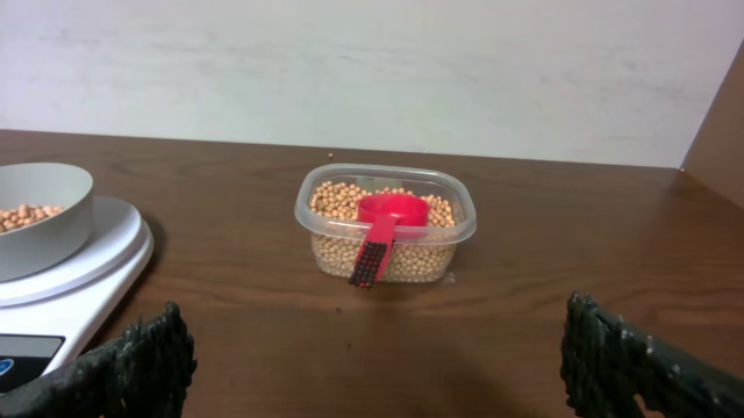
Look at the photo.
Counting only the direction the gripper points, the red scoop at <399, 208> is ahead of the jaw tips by 248 millimeters.
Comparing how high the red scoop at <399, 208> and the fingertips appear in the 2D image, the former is higher.
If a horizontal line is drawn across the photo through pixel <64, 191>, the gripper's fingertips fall below it.
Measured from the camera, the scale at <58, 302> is 279 millimeters away.
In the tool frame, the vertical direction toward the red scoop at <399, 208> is down.
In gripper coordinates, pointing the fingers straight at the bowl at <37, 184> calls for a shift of 291 millimeters left and 46 millimeters down.
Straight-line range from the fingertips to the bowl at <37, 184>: 375 millimeters.
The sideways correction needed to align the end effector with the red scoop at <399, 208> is 27 millimeters right.
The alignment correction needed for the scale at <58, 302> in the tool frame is 233 millimeters left and 110 millimeters down.
